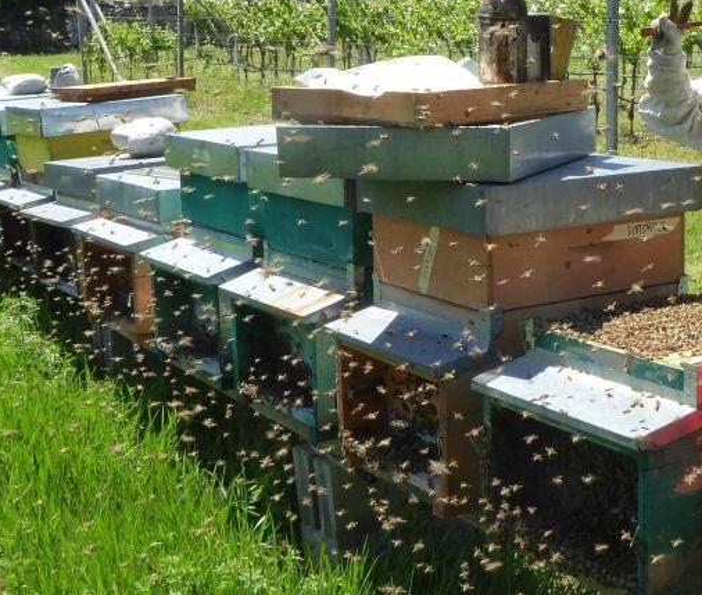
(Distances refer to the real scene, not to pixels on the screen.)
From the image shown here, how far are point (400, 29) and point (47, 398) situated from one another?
1766cm

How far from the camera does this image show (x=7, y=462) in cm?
448

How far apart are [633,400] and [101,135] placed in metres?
4.54

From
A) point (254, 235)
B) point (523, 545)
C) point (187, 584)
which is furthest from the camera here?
point (254, 235)

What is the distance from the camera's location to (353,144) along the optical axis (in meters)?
3.19

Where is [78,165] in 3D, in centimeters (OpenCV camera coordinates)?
(-130, -63, 578)

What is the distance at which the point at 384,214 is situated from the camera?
3.33m

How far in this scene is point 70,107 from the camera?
248 inches

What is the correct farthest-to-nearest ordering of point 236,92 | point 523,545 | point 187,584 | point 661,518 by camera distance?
1. point 236,92
2. point 187,584
3. point 523,545
4. point 661,518

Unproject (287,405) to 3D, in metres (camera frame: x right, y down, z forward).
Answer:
(-0.20, 0.35, 3.92)

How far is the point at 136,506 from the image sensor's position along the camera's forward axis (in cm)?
409

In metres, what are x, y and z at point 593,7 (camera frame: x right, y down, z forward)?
(3.95, -4.74, 19.07)

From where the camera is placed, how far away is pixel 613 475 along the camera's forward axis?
2892mm

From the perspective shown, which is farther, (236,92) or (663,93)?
(236,92)

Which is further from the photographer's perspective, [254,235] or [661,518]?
[254,235]

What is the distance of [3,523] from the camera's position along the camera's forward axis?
13.2ft

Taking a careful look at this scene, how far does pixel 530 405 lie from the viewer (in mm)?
2625

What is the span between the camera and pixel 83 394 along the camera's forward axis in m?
5.23

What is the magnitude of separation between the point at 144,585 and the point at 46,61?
28722mm

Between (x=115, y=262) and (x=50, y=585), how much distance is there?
2.73m

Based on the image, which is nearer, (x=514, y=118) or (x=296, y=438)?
(x=514, y=118)

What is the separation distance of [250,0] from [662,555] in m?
29.6

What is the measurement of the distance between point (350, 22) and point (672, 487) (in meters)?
23.0
